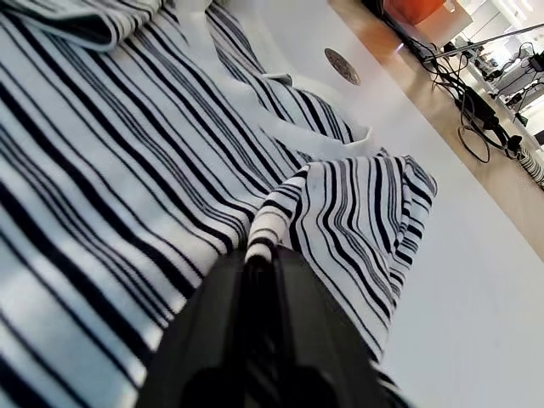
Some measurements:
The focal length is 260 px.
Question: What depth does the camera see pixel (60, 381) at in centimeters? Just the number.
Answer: 7.4

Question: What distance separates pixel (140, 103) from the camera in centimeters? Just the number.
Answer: 13.0

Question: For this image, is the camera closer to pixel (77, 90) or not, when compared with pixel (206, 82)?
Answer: Yes

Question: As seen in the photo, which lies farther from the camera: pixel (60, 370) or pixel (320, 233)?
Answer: pixel (320, 233)

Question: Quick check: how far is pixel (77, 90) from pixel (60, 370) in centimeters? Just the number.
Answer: 11.4

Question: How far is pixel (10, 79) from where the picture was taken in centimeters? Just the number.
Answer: 10.4

